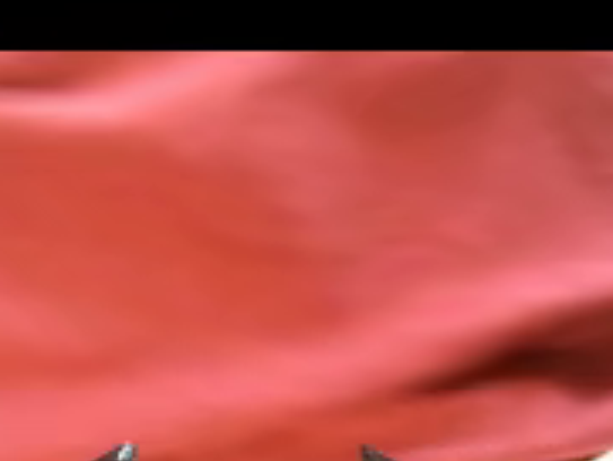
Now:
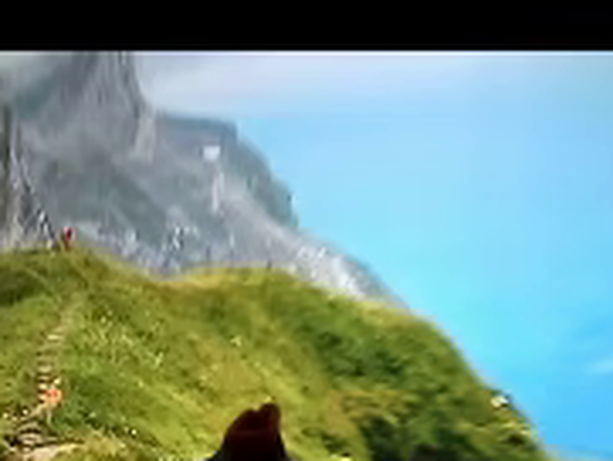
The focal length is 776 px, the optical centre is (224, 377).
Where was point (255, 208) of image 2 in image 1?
out of view
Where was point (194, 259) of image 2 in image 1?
out of view
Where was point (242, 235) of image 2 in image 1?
out of view
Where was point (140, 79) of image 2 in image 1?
out of view
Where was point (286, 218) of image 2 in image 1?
out of view
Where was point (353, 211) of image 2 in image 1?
out of view
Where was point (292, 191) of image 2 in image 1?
out of view
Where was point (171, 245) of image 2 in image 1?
out of view
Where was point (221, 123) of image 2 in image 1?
out of view
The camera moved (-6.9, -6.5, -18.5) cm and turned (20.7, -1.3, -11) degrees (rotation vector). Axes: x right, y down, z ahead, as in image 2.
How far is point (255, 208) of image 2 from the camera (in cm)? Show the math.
Same point in image 1: out of view, so can't triangulate
Estimated depth ≈ 63.1 cm
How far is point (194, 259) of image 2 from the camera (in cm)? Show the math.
Same point in image 1: out of view, so can't triangulate
Estimated depth ≈ 62.8 cm
